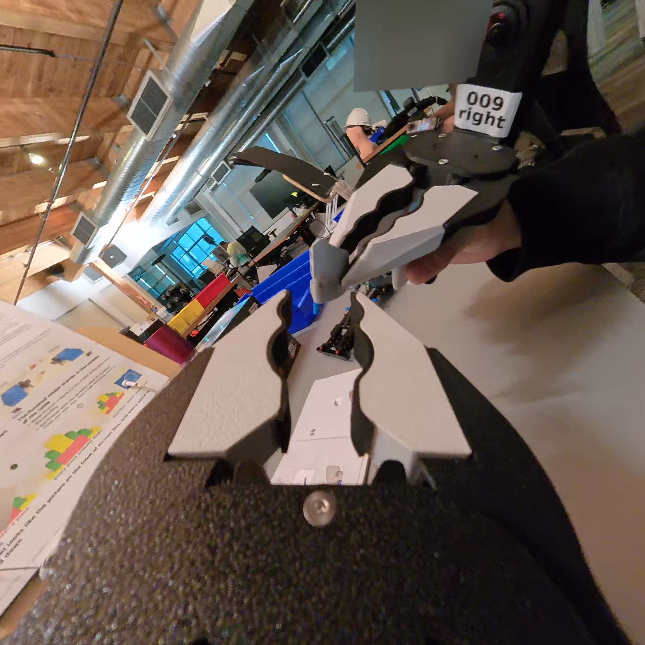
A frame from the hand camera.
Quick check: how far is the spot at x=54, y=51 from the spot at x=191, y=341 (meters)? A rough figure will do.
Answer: 3.41 meters
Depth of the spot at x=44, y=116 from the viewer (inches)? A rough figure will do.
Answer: 119 inches
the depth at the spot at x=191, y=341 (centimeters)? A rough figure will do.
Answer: 204 centimeters
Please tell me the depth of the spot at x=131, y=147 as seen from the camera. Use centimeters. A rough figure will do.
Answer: 367 centimeters
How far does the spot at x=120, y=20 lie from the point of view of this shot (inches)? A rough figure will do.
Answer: 104 inches
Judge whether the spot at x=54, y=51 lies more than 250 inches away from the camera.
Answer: no
